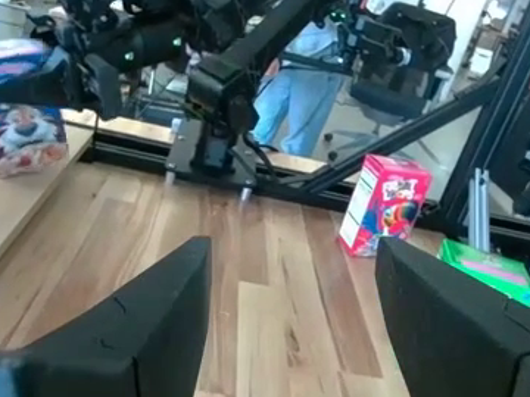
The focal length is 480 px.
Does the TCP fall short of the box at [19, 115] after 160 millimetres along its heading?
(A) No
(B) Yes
(B)
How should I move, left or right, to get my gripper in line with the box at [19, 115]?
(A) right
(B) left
(B)
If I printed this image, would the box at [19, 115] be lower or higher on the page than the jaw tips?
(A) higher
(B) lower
(A)
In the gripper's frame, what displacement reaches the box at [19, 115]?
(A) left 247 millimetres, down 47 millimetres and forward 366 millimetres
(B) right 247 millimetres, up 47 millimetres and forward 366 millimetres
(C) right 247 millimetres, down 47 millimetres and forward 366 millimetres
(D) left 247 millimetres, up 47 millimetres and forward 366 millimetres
(A)
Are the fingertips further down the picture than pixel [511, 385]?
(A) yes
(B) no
(B)
